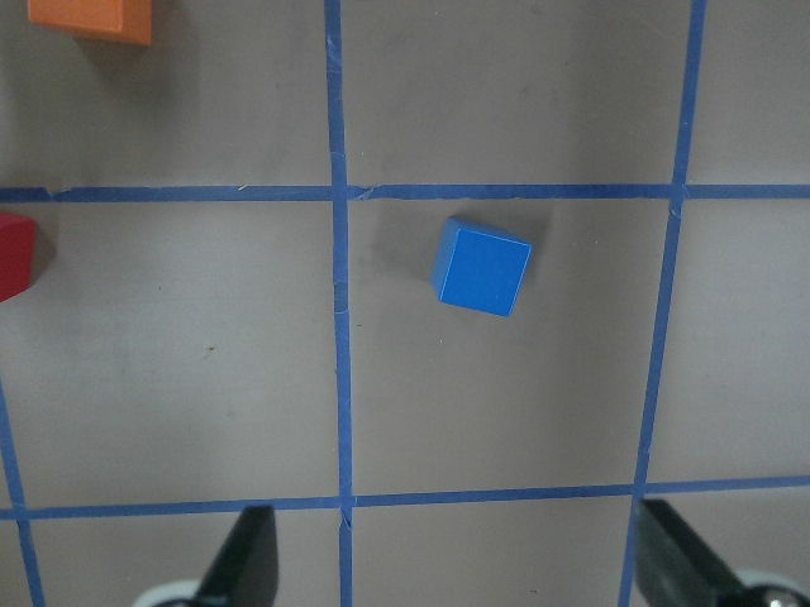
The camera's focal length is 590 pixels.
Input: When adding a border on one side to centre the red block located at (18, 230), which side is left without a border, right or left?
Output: right
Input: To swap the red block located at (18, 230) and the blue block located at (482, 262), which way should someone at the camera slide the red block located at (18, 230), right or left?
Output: right
